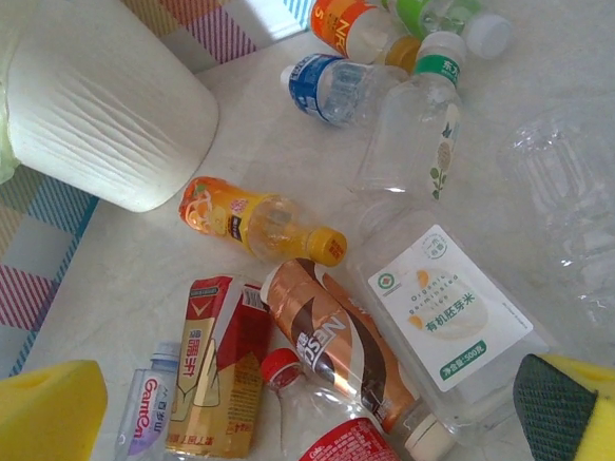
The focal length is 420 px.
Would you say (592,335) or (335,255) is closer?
(592,335)

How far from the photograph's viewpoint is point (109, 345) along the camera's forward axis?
20.36 inches

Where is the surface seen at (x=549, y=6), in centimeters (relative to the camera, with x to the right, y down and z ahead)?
(20.9, -19.4, 35.4)

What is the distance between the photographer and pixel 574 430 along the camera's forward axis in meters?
0.075

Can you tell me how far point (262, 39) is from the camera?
0.601 metres

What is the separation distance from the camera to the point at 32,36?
0.372 meters

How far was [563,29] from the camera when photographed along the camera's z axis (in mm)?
337

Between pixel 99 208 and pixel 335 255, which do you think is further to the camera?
pixel 99 208

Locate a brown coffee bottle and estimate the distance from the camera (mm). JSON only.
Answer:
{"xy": [340, 348], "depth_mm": 274}

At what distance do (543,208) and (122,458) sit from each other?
39.0 centimetres

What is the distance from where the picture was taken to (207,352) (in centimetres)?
32.4

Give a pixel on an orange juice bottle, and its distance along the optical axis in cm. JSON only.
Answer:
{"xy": [255, 222], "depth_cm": 36.8}

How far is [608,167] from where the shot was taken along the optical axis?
0.907 ft

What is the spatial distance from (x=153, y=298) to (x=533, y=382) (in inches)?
18.97

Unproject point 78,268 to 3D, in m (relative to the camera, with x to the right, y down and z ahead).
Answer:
(-0.363, 0.060, 0.650)

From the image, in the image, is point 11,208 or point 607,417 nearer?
point 607,417

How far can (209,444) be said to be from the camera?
0.300m

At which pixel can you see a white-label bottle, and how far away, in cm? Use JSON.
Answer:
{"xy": [449, 306], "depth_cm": 24.6}

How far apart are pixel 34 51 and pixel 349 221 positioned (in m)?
0.333

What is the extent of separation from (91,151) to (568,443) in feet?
1.633
